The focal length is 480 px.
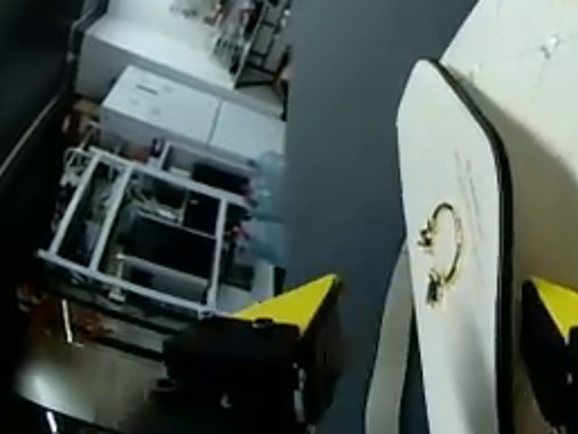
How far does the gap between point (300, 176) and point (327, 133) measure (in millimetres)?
93

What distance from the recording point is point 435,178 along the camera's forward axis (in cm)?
15.5

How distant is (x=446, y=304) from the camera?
13.5 cm

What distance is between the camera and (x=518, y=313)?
10.7cm

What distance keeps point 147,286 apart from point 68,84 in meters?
3.417

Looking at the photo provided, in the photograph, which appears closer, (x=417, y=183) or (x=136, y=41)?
(x=417, y=183)

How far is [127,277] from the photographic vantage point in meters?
3.530

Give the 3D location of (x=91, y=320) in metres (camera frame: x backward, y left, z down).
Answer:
(-3.438, 1.570, 0.845)

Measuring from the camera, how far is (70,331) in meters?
3.551

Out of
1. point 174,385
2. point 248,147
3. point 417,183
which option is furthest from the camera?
point 248,147

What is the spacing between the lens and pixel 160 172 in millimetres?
4486

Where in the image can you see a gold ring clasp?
[441, 237]

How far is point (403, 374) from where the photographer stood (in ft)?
0.846

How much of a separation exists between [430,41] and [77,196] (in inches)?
158.66

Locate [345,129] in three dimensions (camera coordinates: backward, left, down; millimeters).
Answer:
(-483, -58, -90)

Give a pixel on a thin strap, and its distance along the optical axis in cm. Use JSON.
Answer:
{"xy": [381, 428], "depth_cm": 24.8}

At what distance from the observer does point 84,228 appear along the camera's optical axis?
379.9 centimetres

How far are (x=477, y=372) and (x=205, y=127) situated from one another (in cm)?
508.8

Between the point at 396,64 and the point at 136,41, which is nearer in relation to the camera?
the point at 396,64
